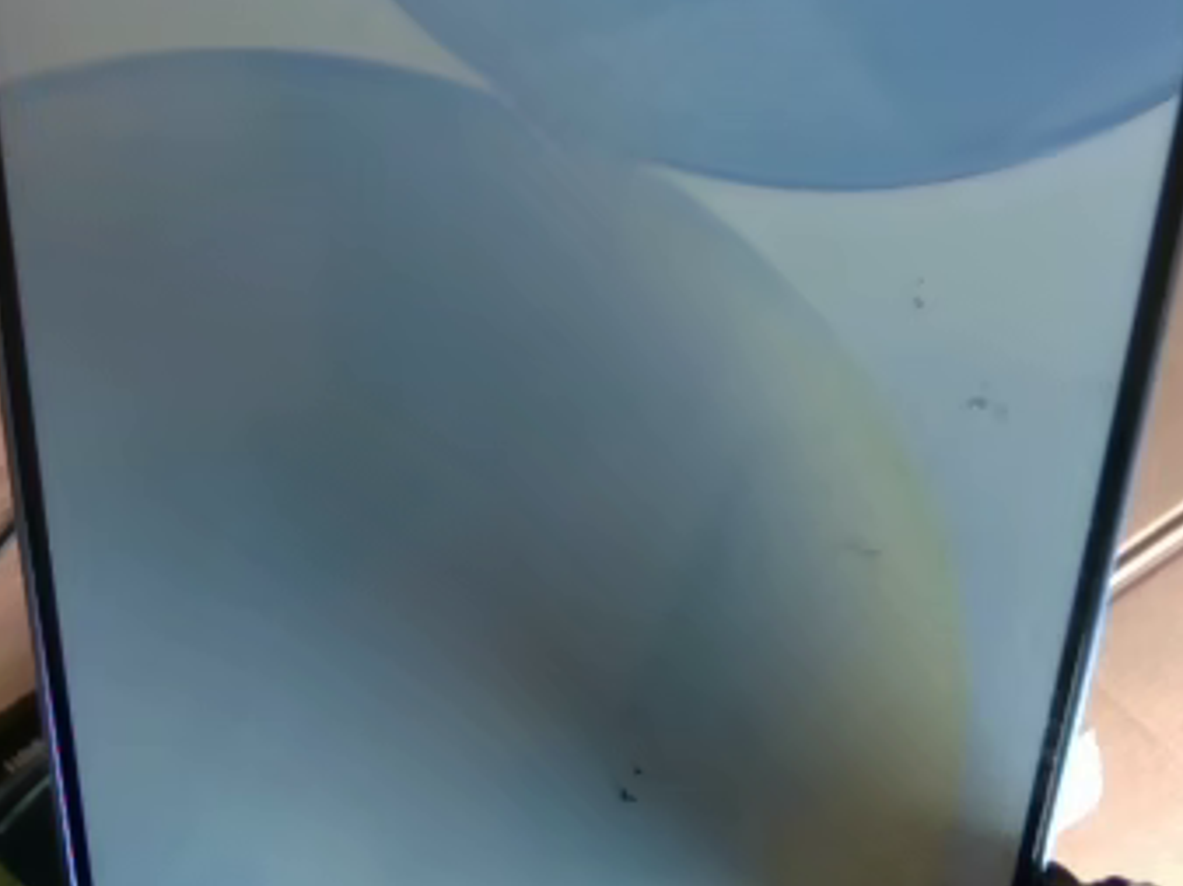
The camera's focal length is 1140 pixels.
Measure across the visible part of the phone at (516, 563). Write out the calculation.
True size ≈ 7.2 cm
Edge pixels: (29, 563), (1107, 563)
Size in pixels = 1107 − 29 = 1078 px
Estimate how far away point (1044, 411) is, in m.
0.072
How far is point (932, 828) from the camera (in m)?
0.083
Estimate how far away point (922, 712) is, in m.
0.080
